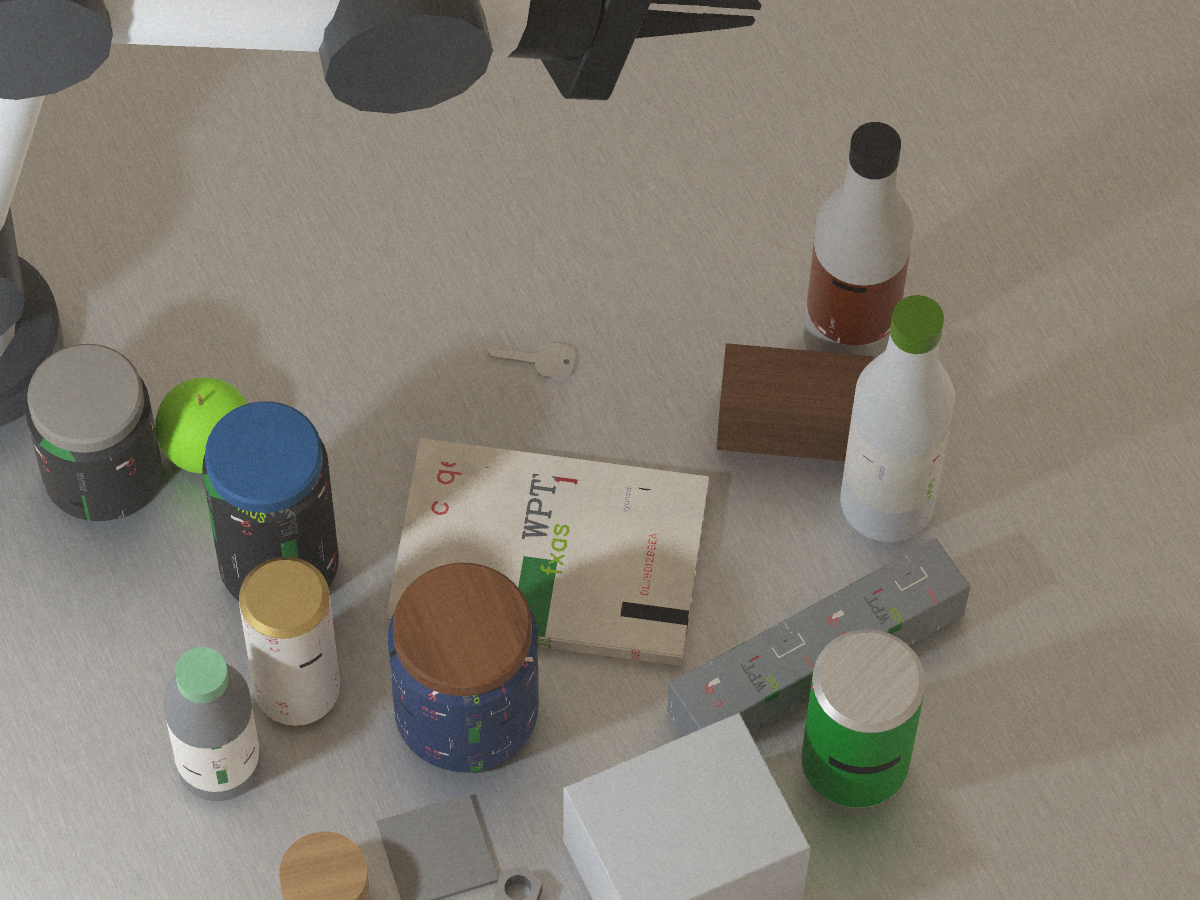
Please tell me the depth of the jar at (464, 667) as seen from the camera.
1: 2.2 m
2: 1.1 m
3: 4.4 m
1
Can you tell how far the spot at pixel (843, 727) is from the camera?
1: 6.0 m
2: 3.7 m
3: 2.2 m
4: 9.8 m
3
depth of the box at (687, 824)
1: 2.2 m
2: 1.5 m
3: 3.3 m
1
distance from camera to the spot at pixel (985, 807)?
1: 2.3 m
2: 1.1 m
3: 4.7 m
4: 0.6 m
1
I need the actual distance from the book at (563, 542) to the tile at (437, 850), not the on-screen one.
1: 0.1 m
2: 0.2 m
2
